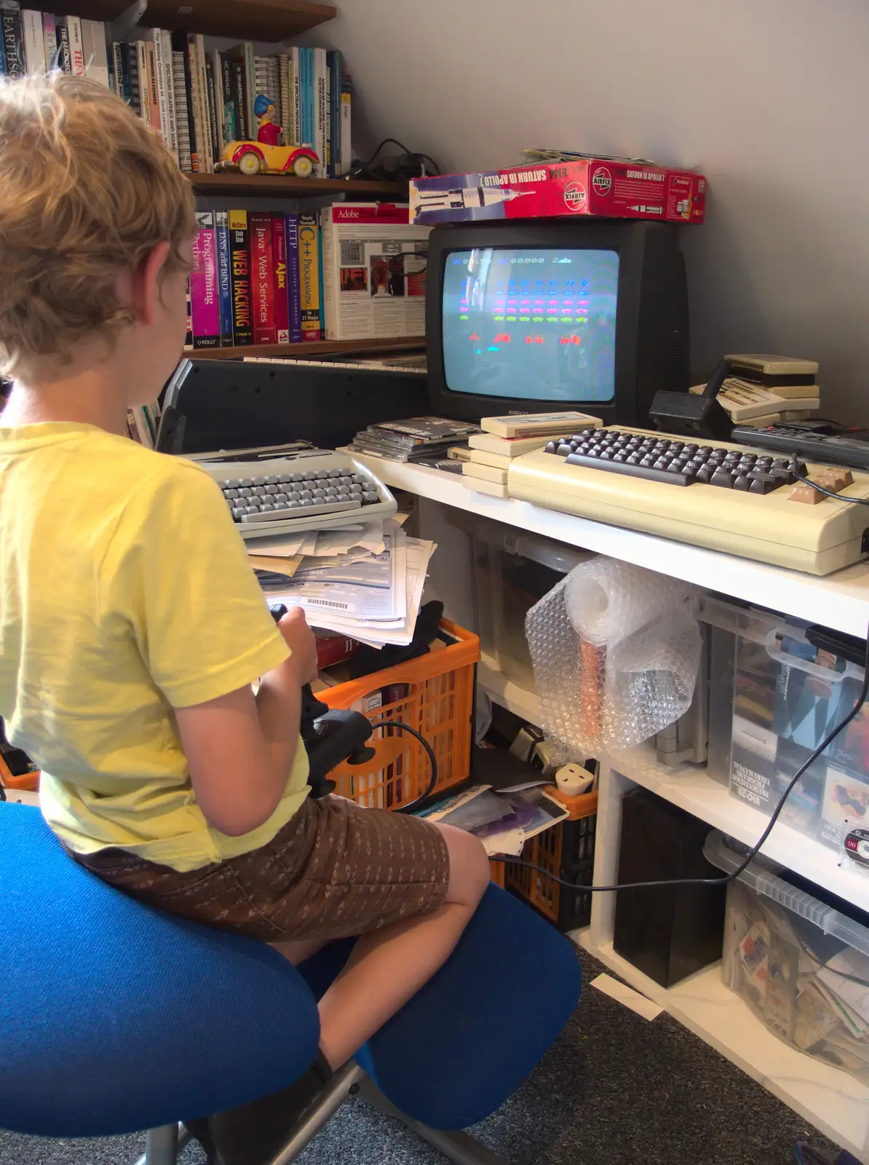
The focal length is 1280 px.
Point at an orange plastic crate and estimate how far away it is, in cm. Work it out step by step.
Pixel: (422, 710)
Opposite edges: (364, 803), (469, 633)
Span in the image = √((469 − 364)² + (803 − 633)²) = 200 px
Real span ≈ 28.0 cm
Depth = focal length × real span ÷ span in the image = 1280 × 28.0 ÷ 200 = 179.2 cm
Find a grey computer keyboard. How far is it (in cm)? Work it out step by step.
Pixel: (296, 491)
Opposite edges: (198, 463), (394, 500)
Span in the image = √((394 − 198)² + (500 − 463)²) = 199 px
Real span ≈ 27.6 cm
Depth = focal length × real span ÷ span in the image = 1280 × 27.6 ÷ 199 = 177.5 cm
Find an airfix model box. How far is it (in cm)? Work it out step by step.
Pixel: (562, 192)
Opposite edges: (410, 197), (704, 190)
Span in the image = √((704 − 410)² + (197 − 190)²) = 294 px
Real span ≈ 40.7 cm
Depth = focal length × real span ÷ span in the image = 1280 × 40.7 ÷ 294 = 177.2 cm
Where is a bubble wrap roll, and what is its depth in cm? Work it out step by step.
Pixel: (612, 656)
Opposite edges: (579, 759), (640, 568)
Span in the image = √((640 − 579)² + (759 − 568)²) = 201 px
Real span ≈ 26.3 cm
Depth = focal length × real span ÷ span in the image = 1280 × 26.3 ÷ 201 = 167.5 cm
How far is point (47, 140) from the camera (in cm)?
110.1
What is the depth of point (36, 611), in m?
1.12
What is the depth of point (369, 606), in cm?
165.2
